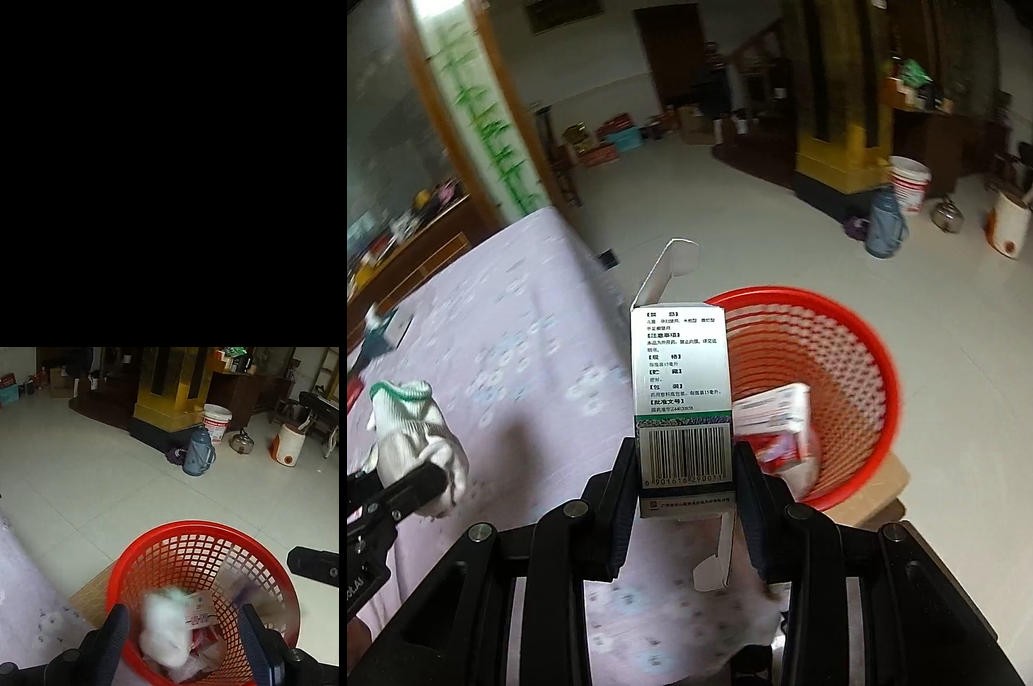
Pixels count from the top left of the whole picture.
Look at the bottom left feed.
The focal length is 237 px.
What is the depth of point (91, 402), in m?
2.280
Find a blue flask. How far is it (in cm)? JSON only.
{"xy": [199, 452], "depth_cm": 157.6}
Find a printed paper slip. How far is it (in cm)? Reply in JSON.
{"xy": [199, 609], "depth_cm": 30.7}
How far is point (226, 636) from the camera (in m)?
0.354
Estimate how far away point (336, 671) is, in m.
0.063
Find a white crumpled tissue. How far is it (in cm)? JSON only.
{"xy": [164, 630], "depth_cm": 26.4}
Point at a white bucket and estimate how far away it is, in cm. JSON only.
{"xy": [217, 425], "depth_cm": 198.5}
